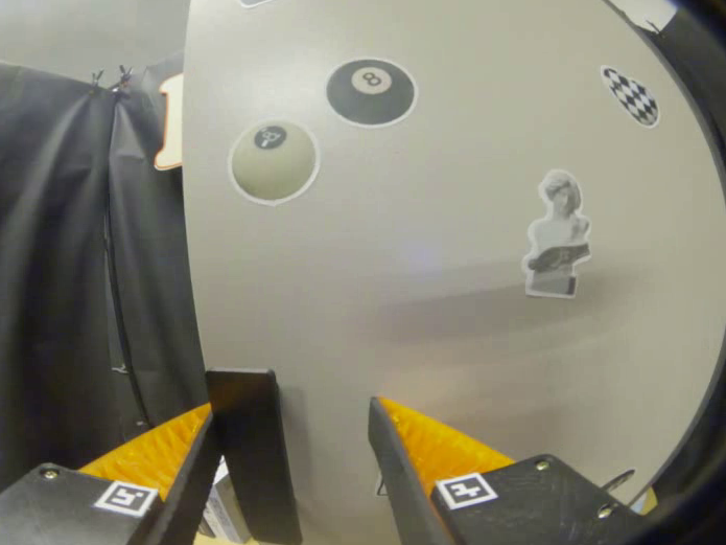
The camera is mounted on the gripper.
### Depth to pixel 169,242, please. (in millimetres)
Roughly 724 millimetres.

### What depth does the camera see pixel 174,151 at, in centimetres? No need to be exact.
Its depth is about 72 centimetres.

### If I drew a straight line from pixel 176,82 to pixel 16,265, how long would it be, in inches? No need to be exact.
About 28 inches, straight-line.

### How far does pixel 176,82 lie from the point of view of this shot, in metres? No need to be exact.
It's 0.72 metres away.

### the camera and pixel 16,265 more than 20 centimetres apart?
Yes

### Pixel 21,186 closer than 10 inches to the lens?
No

